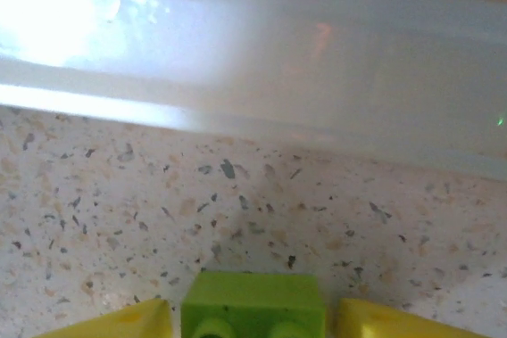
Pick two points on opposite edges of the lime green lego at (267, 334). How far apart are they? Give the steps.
Physical size ≈ 3.0 cm
Edge pixels: (181, 334), (324, 334)
Apparent size = 324 − 181 = 143 px
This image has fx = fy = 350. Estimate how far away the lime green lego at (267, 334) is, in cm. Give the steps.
Depth = focal length × physical size / apparent size = 350 × 3.0 / 143 = 7.3 cm
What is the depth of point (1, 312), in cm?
10.0
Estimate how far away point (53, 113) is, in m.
0.09
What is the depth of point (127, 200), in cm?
9.3
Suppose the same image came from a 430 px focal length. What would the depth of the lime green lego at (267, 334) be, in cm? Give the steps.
Depth = focal length × physical size / apparent size = 430 × 3.0 / 143 = 9.0 cm
